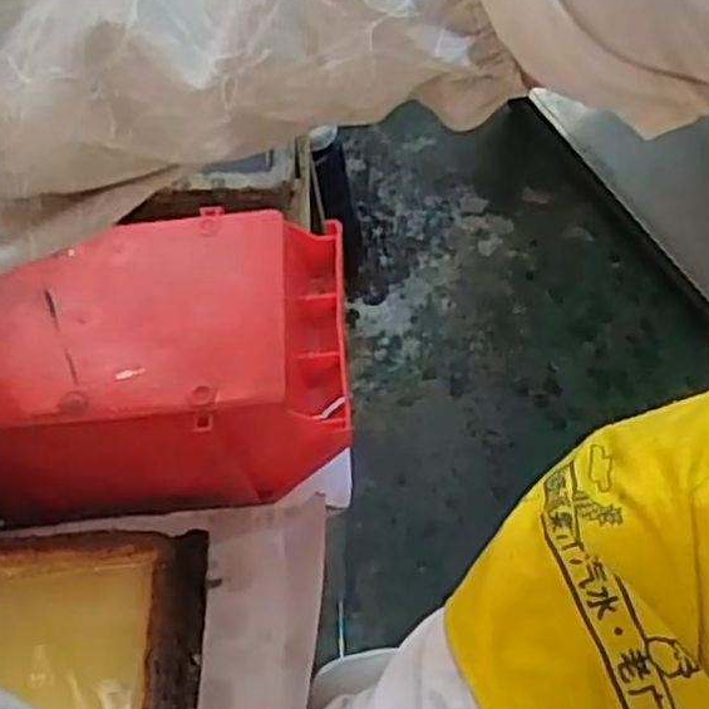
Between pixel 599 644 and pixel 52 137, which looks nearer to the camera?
pixel 52 137

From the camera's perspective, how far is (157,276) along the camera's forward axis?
54.5cm

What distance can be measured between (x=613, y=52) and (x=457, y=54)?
50mm

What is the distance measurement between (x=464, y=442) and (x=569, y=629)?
40.42 inches

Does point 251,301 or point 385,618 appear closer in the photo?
point 251,301

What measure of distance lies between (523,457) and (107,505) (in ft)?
3.091

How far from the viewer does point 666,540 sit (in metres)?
0.487

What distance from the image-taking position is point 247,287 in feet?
1.746

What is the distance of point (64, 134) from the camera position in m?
0.325

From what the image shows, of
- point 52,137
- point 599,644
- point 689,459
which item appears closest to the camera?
point 52,137

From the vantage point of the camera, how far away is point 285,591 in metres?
0.548

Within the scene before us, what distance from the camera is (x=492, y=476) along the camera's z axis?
1.421m

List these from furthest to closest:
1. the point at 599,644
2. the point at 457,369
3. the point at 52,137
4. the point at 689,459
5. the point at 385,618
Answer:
the point at 457,369, the point at 385,618, the point at 689,459, the point at 599,644, the point at 52,137

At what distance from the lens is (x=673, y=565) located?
481mm

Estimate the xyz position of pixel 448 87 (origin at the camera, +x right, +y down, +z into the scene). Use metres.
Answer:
(0.031, -0.085, 0.298)

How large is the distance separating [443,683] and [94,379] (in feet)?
0.819

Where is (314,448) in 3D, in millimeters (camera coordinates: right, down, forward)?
(-22, 54, 520)

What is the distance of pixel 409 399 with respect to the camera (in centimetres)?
151.6

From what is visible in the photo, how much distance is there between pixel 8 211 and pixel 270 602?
0.937 ft

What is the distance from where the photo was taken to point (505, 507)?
1396 mm

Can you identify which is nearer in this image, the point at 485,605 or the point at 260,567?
the point at 485,605

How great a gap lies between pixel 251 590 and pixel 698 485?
276 millimetres

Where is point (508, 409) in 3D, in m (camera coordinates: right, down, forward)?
(0.256, 0.093, 1.487)
